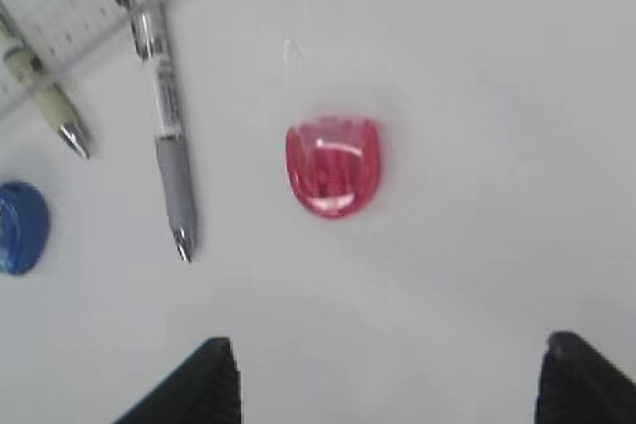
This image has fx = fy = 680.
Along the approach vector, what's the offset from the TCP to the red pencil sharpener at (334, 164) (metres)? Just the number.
0.158
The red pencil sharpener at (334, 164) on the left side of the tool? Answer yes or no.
yes
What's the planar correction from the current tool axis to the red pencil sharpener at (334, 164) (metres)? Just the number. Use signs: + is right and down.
[-0.017, 0.022]
